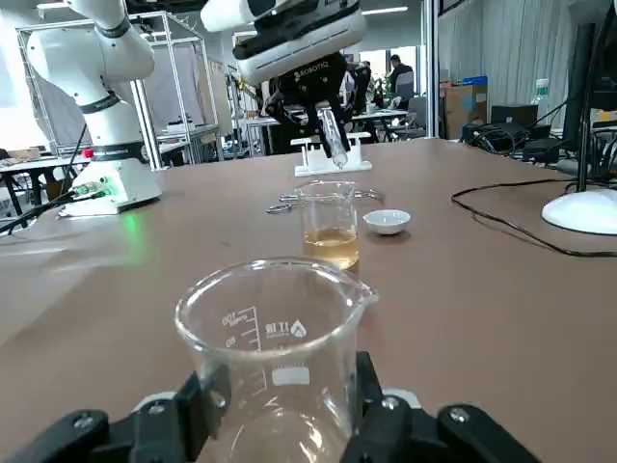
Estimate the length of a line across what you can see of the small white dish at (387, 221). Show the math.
Physical size ~ 6.0 cm
Opposite edges: (365, 222), (408, 222)
Apparent size = 408 - 365 = 43 px
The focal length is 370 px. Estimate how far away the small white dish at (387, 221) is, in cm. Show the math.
Distance from the camera = focal length * physical size / apparent size = 370 * 6.0 / 43 = 51.6 cm
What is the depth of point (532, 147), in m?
1.038
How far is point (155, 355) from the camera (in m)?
0.335
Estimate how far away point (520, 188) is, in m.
0.717
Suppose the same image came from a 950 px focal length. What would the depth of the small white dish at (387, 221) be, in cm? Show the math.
Distance from the camera = focal length * physical size / apparent size = 950 * 6.0 / 43 = 132.6 cm
